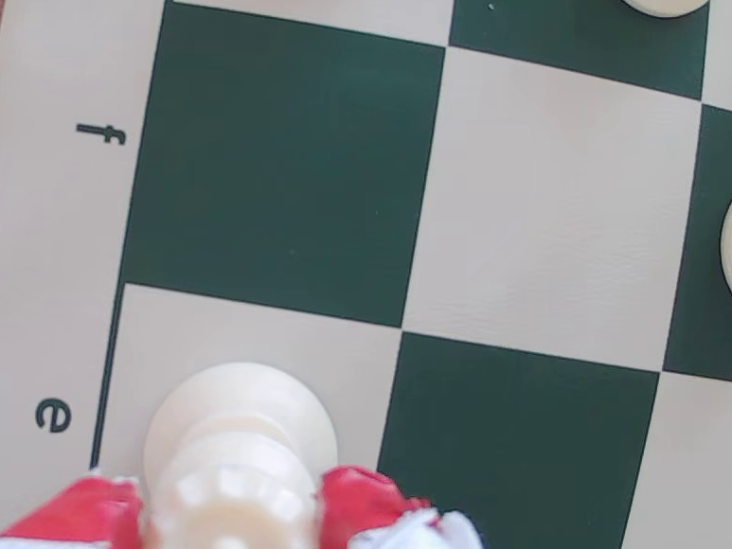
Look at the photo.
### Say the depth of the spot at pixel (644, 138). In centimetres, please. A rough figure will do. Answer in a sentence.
Relative to the camera, the spot at pixel (644, 138) sits at a depth of 15 cm.

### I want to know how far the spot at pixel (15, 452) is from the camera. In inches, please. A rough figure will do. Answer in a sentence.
The spot at pixel (15, 452) appears at a camera distance of 6 in.

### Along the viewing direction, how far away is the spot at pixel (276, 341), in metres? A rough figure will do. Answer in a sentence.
The z-distance from the camera to the spot at pixel (276, 341) is 0.15 m.

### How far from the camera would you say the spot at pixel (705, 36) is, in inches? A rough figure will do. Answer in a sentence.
From the lens, the spot at pixel (705, 36) is about 6 in away.

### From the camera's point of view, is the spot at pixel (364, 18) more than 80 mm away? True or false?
true

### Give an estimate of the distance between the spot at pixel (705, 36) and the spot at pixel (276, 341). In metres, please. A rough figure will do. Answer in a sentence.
The spot at pixel (705, 36) and the spot at pixel (276, 341) sit about 0.07 m from each other.

